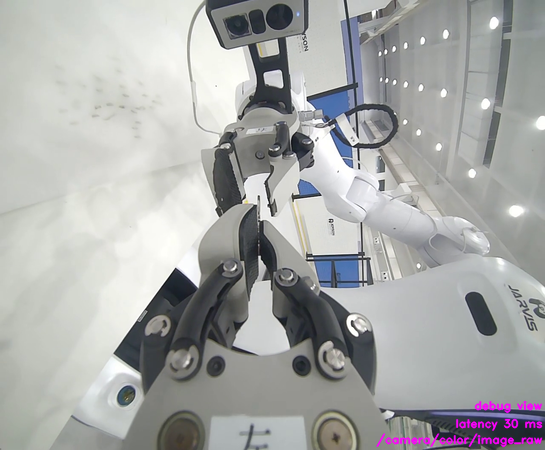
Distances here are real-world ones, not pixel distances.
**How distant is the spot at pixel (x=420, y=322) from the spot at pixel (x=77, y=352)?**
approx 445 millimeters

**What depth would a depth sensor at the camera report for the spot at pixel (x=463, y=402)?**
It's roughly 242 millimeters from the lens.

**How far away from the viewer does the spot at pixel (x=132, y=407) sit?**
Roughly 471 millimeters.

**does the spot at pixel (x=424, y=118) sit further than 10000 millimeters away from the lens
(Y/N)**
N

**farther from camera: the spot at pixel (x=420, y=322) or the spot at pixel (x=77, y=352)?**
The spot at pixel (x=420, y=322) is the farther one.

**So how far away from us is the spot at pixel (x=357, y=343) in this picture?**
69 millimeters, roughly.

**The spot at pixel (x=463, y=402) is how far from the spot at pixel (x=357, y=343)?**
I'd say 355 millimeters.

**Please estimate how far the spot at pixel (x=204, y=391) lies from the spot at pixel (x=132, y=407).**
Straight line: 666 millimeters.

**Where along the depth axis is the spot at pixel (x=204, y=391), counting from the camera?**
Its depth is about 53 millimeters.

